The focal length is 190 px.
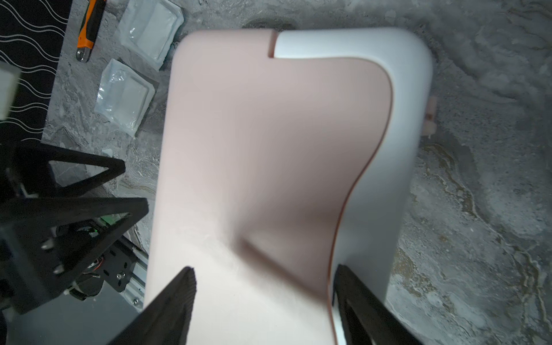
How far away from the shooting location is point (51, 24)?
404mm

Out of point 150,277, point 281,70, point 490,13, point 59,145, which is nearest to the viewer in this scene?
point 281,70

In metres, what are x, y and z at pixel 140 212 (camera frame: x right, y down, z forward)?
(-0.120, 0.038, 0.182)

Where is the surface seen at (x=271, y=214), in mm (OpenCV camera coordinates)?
(2, 24, 108)

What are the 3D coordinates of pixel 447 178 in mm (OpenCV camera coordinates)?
(198, 10, 212)

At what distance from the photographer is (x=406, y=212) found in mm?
224

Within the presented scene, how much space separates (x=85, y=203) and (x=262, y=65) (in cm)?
16.3

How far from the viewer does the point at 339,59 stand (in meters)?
0.098

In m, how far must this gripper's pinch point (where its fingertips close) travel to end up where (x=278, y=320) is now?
0.031

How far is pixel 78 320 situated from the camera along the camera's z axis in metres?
0.385

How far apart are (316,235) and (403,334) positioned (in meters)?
0.048

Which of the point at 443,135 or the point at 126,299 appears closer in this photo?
the point at 443,135

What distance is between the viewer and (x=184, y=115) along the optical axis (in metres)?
0.126

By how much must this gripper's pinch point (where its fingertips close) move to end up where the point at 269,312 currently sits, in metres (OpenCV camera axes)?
(0.000, 0.025, 0.014)

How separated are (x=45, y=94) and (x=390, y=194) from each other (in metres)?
0.653

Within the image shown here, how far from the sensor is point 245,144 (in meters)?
0.113

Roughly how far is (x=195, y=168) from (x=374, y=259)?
0.111 m

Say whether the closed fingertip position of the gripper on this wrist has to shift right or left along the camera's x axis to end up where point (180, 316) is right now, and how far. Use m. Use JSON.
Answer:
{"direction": "left", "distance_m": 0.037}

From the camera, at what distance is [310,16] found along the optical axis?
251mm

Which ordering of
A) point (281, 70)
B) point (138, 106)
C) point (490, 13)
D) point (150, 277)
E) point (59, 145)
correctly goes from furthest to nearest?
point (59, 145), point (138, 106), point (490, 13), point (150, 277), point (281, 70)

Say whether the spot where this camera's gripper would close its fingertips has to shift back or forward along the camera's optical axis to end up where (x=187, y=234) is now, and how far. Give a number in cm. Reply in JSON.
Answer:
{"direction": "forward", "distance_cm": 3.1}

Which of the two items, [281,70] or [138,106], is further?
[138,106]

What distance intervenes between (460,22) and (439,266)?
9.86 inches

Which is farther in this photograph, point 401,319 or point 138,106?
point 138,106

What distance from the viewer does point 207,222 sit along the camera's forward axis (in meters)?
0.121

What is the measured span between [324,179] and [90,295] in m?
0.500

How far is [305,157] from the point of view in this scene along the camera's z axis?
0.103 meters
